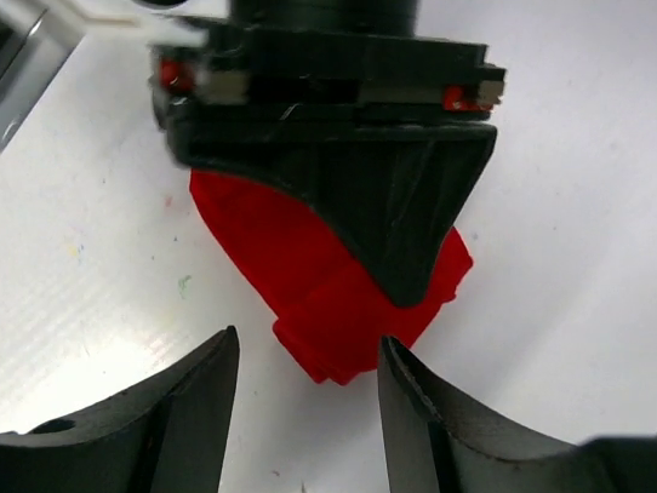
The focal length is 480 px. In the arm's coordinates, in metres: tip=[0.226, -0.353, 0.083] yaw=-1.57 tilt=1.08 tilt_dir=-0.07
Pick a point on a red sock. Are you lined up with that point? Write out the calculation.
Red sock: at (304, 285)
Going straight down, the gripper lands at: (294, 353)
Gap right in the image: about 0.003 m
Gap up in the image: about 0.029 m
Image right, in the arm's axes = (cos(yaw), sin(yaw)) = (cos(-1.57), sin(-1.57)) = (0.001, -1.000)
Image up, in the arm's axes = (-sin(yaw), cos(yaw)) = (1.000, 0.001)
Move = gap right * image right + gap up * image up = 0.003 * (0.001, -1.000) + 0.029 * (1.000, 0.001) = (0.029, -0.003) m
New position = tip + move = (0.226, -0.353) + (0.029, -0.003) = (0.255, -0.356) m
Distance to move = sqrt(0.029^2 + (-0.003)^2) = 0.029 m
Lined up (within 0.02 m)? 0.029 >= 0.02, so no
